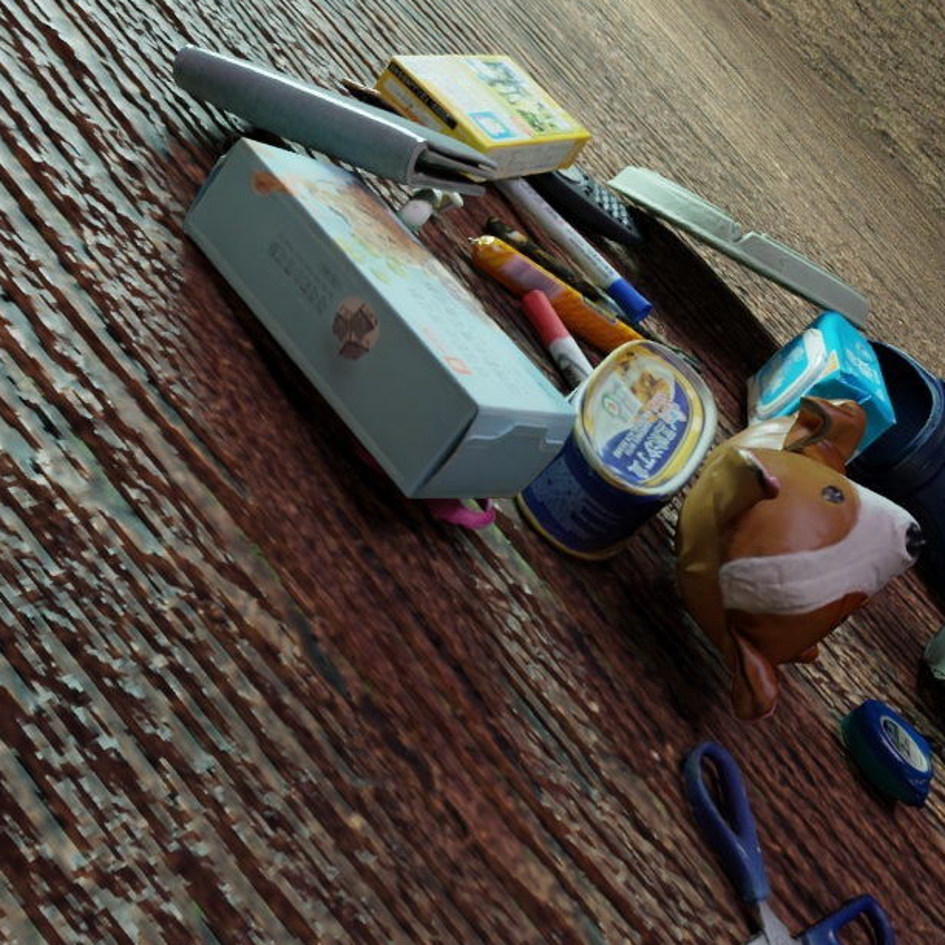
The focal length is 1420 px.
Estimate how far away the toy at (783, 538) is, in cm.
68.8
